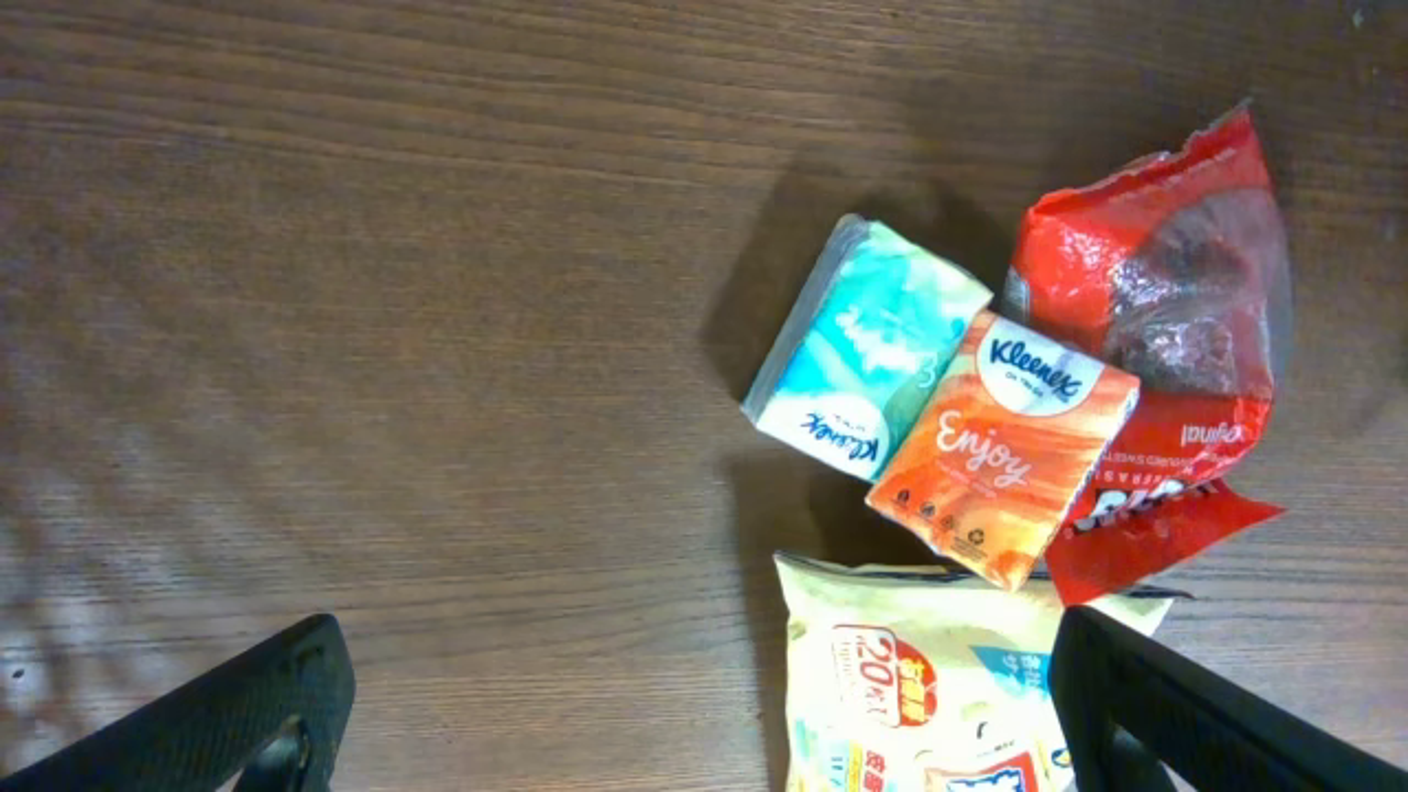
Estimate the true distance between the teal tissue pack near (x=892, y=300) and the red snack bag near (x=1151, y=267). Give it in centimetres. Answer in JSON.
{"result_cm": 7.8}

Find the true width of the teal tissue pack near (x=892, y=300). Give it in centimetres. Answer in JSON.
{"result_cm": 5.1}

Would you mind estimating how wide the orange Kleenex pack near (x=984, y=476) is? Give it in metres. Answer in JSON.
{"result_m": 0.051}

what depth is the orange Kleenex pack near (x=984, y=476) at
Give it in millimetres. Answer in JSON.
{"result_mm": 219}

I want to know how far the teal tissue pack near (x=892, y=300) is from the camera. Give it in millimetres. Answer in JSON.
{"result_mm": 224}

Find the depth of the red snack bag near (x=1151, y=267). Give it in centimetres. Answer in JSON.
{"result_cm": 21.5}

